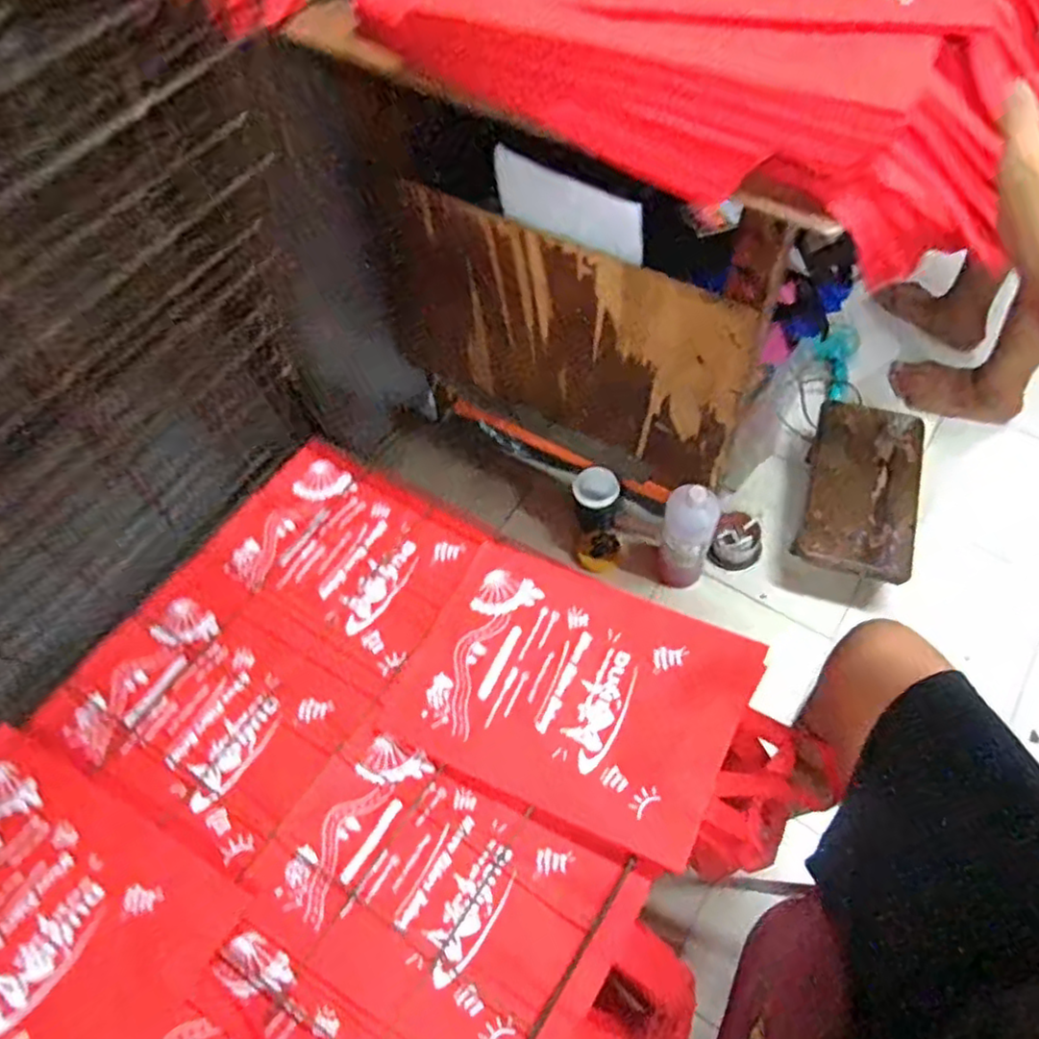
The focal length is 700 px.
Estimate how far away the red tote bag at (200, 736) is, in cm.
77.5
